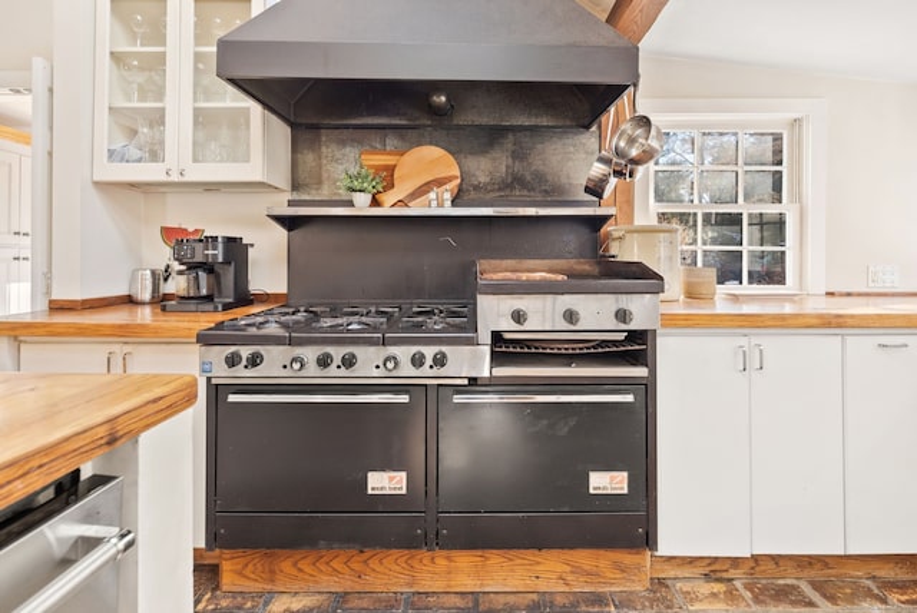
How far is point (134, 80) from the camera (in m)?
2.279
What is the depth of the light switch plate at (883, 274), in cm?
268.0
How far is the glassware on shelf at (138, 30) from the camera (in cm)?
226.6
